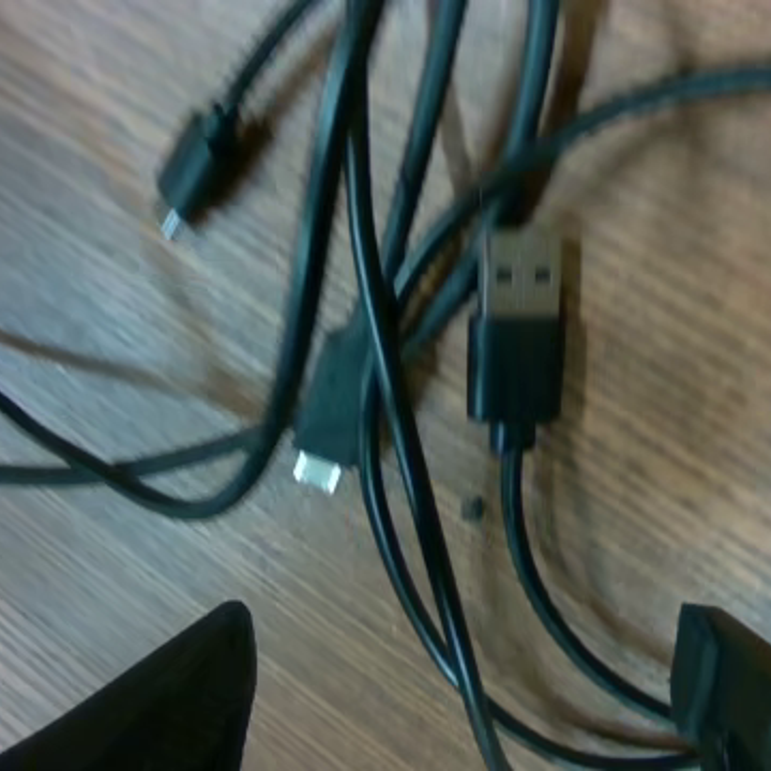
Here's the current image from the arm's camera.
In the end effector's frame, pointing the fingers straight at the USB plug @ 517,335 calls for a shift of 0.6 centimeters right and 3.4 centimeters up.
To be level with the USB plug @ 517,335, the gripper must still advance 2.7 centimeters.
